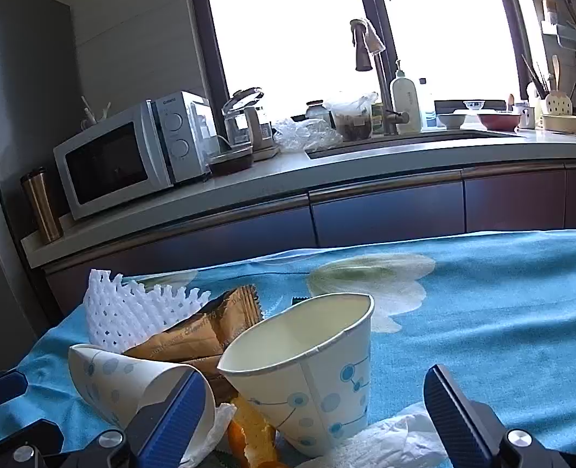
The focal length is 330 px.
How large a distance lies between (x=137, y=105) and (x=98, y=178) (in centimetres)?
25.0

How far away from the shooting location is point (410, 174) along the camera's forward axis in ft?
2.147

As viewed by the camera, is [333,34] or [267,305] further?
[333,34]

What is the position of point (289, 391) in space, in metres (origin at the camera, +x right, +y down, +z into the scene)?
(0.000, 0.071, 0.140)

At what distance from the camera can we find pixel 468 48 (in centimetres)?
116.2

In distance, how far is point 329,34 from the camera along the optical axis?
1168 millimetres

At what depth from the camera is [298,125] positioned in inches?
42.16

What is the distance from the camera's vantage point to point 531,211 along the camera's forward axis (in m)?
0.660

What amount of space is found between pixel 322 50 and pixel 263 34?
0.244 meters

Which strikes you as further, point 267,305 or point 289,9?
point 289,9

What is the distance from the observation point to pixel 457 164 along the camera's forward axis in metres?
0.642

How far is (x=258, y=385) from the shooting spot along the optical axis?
14.0cm

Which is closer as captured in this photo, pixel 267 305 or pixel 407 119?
pixel 267 305

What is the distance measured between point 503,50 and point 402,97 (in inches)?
28.20

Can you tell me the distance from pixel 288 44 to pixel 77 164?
88.5 cm

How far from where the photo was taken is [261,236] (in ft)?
2.275

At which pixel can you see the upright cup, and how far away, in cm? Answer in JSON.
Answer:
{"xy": [311, 378], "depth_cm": 14.1}

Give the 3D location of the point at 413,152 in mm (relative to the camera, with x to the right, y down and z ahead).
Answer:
(251, -175, 639)
